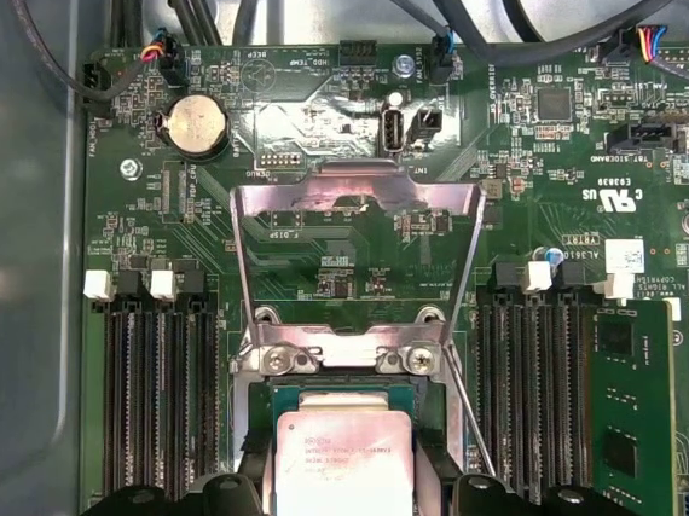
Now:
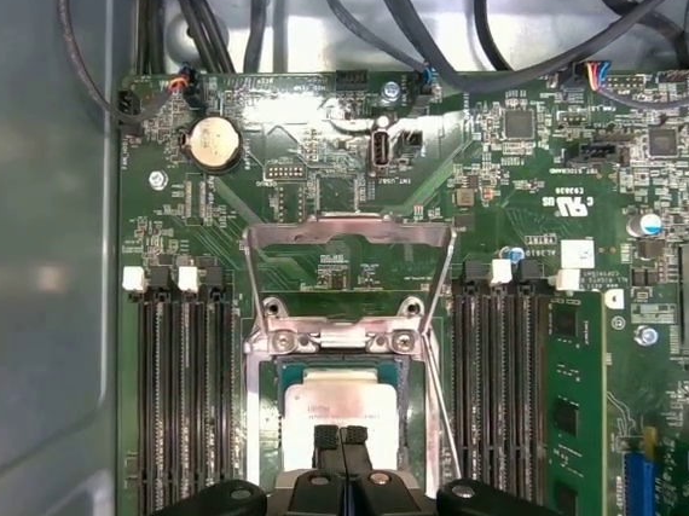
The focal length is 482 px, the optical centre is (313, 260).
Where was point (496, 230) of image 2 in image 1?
[528, 228]
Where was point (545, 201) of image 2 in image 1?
[586, 194]
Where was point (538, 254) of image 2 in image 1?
[578, 256]
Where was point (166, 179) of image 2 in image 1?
[140, 168]
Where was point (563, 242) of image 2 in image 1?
[608, 242]
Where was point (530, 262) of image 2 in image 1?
[572, 265]
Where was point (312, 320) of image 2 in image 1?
[311, 329]
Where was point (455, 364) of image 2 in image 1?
[481, 386]
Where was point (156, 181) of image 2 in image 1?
[129, 171]
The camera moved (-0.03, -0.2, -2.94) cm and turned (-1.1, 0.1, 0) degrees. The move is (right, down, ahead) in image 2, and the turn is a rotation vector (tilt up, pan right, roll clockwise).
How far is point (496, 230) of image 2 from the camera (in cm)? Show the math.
In image 1: (528, 228)
Lens distortion: small
With the camera's turn undone = (528, 228) rotated by (1.1, -0.1, 0) degrees = (527, 219)
Disparity in x = 527 - 496 = 31 px
Pixels from centre = 527 - 313 = 214 px
Depth = (focal length * move right - pixels from centre * move ahead) / disparity = (482 * (-0.03) - 214 * (-2.94)) / 31 = (-14.46 - (-629.16)) / 31 = 614.7 / 31 = 19.8 cm
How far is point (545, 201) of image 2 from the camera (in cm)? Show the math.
In image 1: (586, 194)
Lens distortion: small
With the camera's turn undone = (586, 194) rotated by (1.1, -0.1, 0) degrees = (586, 185)
Disparity in x = 586 - 545 = 41 px
Pixels from centre = 586 - 313 = 273 px
Depth = (focal length * move right - pixels from centre * move ahead) / disparity = (482 * (-0.03) - 273 * (-2.94)) / 41 = (-14.46 - (-802.62)) / 41 = 788.16 / 41 = 19.2 cm
